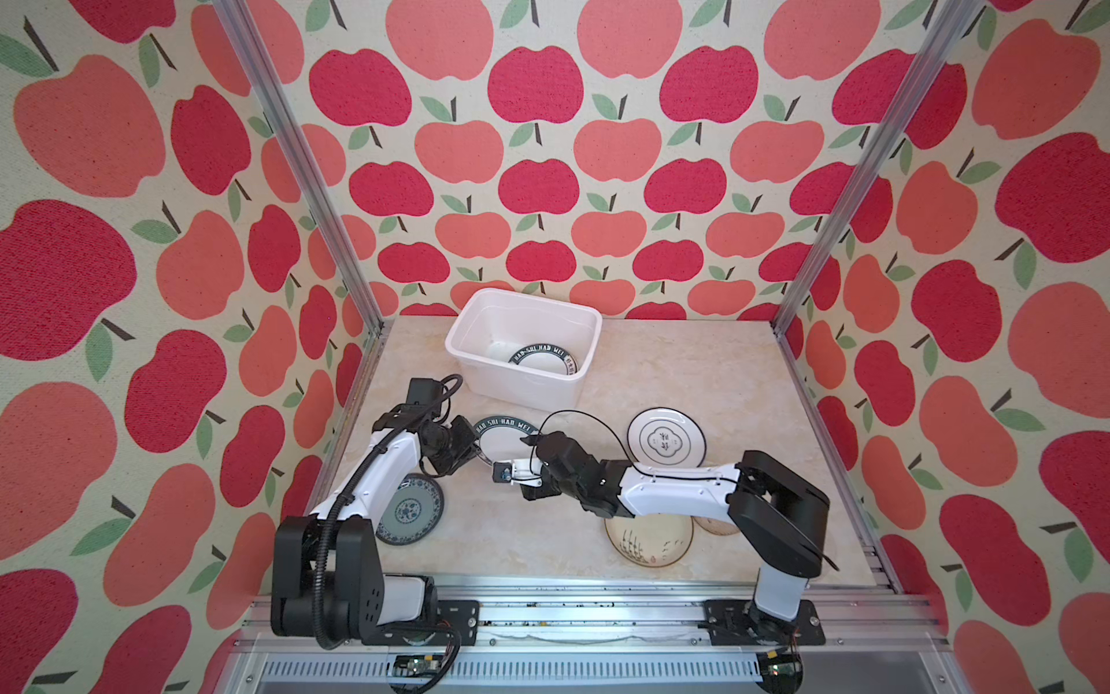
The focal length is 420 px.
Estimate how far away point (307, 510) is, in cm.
94.0
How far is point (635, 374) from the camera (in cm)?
113.4
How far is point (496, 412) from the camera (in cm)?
105.7
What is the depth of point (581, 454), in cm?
67.0
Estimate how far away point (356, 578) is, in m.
0.420
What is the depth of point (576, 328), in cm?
106.8
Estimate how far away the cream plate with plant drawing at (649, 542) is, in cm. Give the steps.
Edge pixels: (608, 542), (690, 542)
Actual span ≈ 16.2 cm
Apparent span = 690 − 608 = 82 px
Distance = focal length × actual span ÷ apparent span = 420 × 16.2 ÷ 82 = 83.0 cm
